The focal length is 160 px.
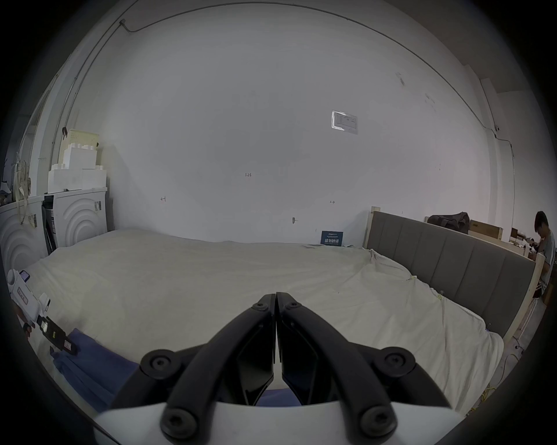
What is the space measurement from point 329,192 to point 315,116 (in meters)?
0.569

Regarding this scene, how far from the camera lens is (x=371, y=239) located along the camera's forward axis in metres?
1.069

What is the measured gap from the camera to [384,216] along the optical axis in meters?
0.954

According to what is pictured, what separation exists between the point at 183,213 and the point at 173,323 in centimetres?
90.0

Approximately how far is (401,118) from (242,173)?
5.027ft

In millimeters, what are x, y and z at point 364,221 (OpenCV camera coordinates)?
(684, -14, 1201)

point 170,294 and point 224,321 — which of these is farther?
point 170,294

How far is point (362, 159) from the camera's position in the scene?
1.106 meters

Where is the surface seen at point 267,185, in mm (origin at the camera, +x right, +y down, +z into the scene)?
(-73, -249, 1084)

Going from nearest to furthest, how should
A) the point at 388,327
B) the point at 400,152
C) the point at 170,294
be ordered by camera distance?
the point at 388,327 < the point at 170,294 < the point at 400,152

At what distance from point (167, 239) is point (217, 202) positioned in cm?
43.2

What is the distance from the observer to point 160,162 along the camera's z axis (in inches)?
38.10

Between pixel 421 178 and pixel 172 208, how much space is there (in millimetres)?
2202

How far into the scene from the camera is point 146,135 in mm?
903

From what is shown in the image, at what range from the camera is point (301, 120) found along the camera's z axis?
39.88 inches

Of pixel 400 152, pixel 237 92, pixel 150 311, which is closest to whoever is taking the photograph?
pixel 150 311

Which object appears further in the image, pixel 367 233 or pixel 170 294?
pixel 367 233

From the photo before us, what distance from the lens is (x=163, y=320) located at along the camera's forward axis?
32.5 cm

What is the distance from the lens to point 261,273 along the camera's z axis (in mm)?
681

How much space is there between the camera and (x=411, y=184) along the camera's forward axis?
118.2cm

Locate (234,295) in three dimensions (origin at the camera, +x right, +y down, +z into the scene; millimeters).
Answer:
(-148, 245, 507)

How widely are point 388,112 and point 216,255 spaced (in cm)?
175.8
